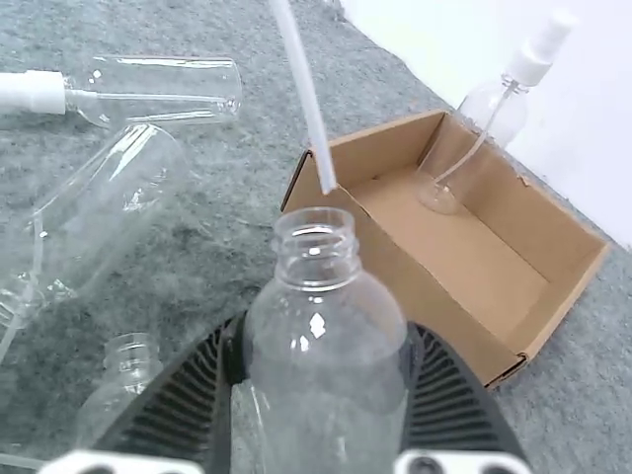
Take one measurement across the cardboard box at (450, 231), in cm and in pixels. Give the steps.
Actual span ~ 15.5 cm
Edges: (342, 138), (558, 324)
Span in pixels = sqrt((558 - 342)**2 + (324 - 138)**2) = 285 px
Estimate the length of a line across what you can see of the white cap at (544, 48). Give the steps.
Actual span ~ 1.9 cm
Edges: (529, 37), (555, 56)
Span in pixels = sqrt((555 - 529)**2 + (56 - 37)**2) = 32 px
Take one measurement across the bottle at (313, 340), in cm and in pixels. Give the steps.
Actual span ~ 4.1 cm
Edges: (245, 340), (404, 340)
Span in pixels = 404 - 245 = 159 px
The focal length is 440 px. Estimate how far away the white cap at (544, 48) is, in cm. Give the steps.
Distance = focal length * actual span / span in pixels = 440 * 1.9 / 32 = 26.1 cm
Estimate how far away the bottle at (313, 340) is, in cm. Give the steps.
Distance = focal length * actual span / span in pixels = 440 * 4.1 / 159 = 11.3 cm
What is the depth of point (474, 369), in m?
0.220
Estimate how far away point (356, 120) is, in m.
0.397
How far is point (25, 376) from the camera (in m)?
0.175
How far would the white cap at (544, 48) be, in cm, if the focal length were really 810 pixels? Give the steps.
Distance = focal length * actual span / span in pixels = 810 * 1.9 / 32 = 48.1 cm
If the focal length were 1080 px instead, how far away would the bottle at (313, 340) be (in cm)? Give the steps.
Distance = focal length * actual span / span in pixels = 1080 * 4.1 / 159 = 27.8 cm
